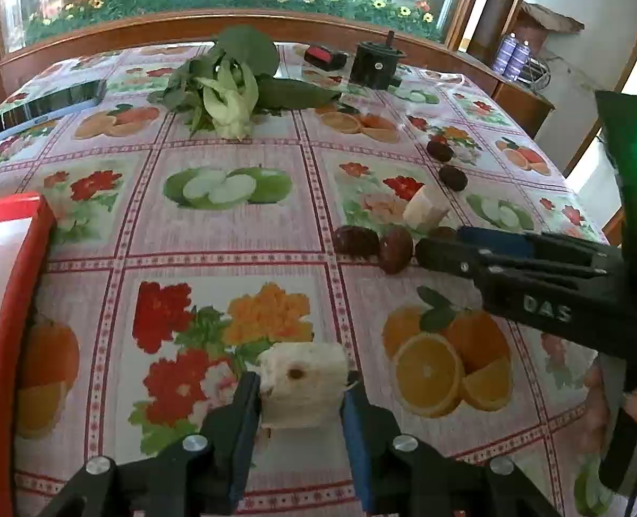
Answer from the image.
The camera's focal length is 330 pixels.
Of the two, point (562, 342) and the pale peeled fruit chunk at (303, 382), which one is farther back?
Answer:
Point (562, 342).
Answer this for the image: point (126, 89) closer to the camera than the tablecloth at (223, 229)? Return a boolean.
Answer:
False
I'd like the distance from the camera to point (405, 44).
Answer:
103.8 centimetres.
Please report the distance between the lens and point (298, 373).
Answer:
10.0 centimetres.
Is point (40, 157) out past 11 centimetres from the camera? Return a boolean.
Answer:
True
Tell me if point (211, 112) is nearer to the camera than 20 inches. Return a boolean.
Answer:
True
